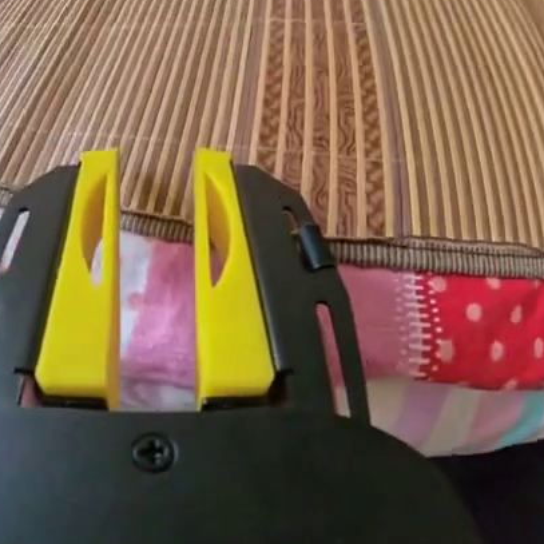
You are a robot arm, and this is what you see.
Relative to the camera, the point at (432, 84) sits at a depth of 22 centimeters.
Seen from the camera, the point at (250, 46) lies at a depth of 23 centimeters.
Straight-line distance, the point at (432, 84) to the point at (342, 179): 10 centimeters.
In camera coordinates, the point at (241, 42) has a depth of 23 centimeters.
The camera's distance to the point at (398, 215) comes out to 20 centimeters.
